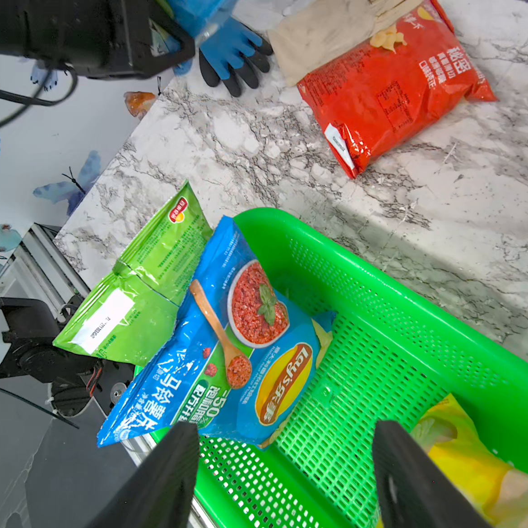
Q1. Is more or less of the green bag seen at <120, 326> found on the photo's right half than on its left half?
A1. Less

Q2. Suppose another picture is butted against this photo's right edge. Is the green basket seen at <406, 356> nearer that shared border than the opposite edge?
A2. Yes

